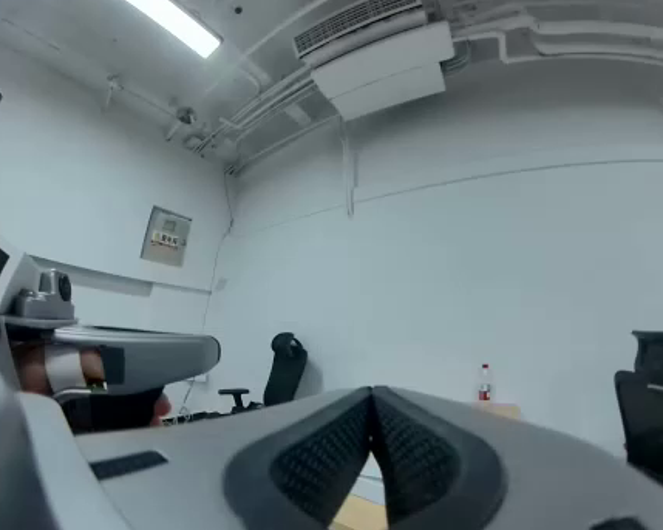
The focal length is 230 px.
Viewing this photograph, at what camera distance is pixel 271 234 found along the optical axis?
2.21 meters

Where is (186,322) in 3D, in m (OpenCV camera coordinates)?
(-1.508, 0.571, 2.248)

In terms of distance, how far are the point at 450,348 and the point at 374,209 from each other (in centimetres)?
105.0

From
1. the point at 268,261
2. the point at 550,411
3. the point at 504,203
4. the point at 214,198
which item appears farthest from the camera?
the point at 214,198

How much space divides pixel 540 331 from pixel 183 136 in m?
3.45

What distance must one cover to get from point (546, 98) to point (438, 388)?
2.10m

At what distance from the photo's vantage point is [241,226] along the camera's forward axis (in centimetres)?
255.6

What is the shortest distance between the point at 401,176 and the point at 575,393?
1701mm

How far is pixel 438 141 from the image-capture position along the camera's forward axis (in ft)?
4.71

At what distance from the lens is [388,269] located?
1452 mm

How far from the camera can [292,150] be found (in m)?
2.37

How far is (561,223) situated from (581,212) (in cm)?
14.7

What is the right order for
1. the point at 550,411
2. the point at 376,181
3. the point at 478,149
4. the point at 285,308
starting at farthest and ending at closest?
the point at 285,308, the point at 376,181, the point at 478,149, the point at 550,411

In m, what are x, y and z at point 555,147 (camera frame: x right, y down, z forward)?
(1.340, -0.754, 0.943)

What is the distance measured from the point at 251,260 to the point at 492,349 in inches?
84.54

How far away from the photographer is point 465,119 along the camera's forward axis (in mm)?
1337

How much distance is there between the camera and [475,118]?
4.250 feet

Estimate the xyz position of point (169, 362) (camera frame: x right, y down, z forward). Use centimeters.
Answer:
(-10.5, 6.0, 13.2)

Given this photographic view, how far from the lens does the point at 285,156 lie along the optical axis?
2421mm

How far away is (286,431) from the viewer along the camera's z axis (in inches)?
2.66

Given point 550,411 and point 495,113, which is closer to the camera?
point 550,411

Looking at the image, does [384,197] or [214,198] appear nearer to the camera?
[384,197]

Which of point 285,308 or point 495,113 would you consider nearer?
point 495,113
